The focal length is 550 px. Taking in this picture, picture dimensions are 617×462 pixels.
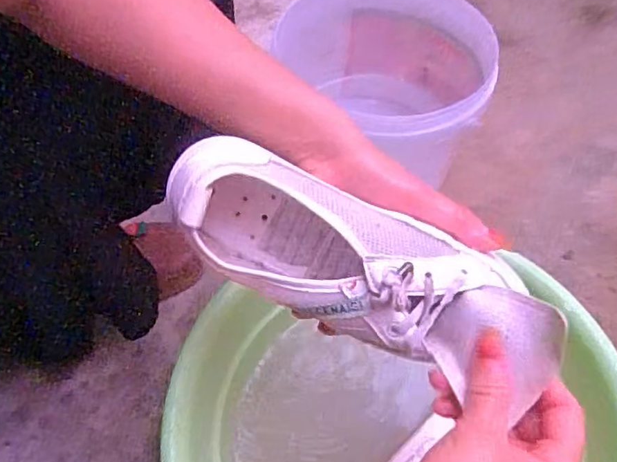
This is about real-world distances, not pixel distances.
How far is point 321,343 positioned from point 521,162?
41.0 centimetres

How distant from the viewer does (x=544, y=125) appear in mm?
820

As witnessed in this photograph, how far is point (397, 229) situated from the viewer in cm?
30.1

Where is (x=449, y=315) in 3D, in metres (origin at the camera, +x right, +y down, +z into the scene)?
(0.077, 0.046, 0.298)

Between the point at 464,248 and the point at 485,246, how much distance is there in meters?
0.016

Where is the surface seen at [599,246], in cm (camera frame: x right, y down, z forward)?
(36.5, 2.0, 68.5)

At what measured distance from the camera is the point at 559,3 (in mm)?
1006

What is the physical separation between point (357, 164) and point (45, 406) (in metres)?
0.441

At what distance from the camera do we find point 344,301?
11.79 inches

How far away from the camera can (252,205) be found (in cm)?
31.9

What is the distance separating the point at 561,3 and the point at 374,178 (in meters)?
0.893

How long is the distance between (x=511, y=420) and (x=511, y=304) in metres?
0.058

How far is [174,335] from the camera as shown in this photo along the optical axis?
614 millimetres

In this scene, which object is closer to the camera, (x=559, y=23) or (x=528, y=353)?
(x=528, y=353)

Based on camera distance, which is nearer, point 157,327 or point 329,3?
point 157,327

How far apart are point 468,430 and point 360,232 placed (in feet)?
0.362

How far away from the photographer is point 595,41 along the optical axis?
950 mm

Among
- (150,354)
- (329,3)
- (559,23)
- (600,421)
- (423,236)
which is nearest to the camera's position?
(423,236)

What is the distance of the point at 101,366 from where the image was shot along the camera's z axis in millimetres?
590

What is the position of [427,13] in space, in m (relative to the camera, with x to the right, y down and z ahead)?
(0.141, -0.258, 0.648)

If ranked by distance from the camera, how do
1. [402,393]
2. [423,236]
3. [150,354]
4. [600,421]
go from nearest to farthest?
[423,236]
[600,421]
[402,393]
[150,354]

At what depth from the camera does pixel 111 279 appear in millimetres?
547

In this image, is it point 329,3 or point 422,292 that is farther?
point 329,3
